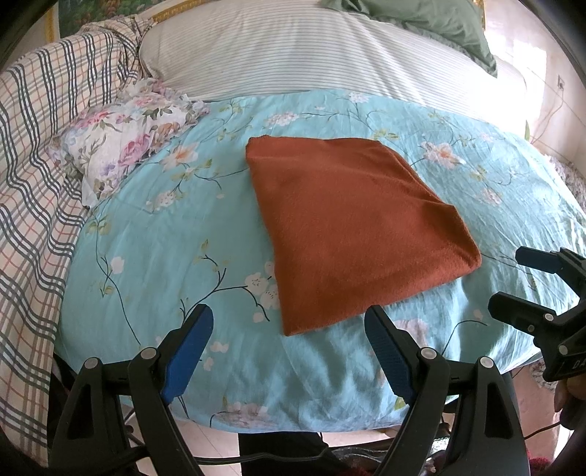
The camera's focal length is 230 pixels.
**distance camera point (385, 211)
A) 32.7 in B) 6.0 in C) 10.6 in D) 18.6 in**
C

**Depth estimate for point (127, 87), please.
A) 16.2 in B) 25.7 in C) 40.9 in D) 10.2 in**
A

**Which one's further back, point (217, 187) or point (171, 315)?
A) point (171, 315) B) point (217, 187)**
B

**What's the range from the camera to point (137, 209)?
A) 13.5 in B) 7.6 in**
A

**Does the camera see point (482, 260) from a shorter distance than point (325, 405)?
A) No B) Yes**
A

**What's the length of the vector from point (217, 187) to point (137, 209)?
A) 3.6 in B) 2.0 in C) 6.3 in**
C

**how far between point (171, 315) and point (482, 260)
A) 23.4 in B) 16.2 in C) 48.8 in D) 33.8 in**
B

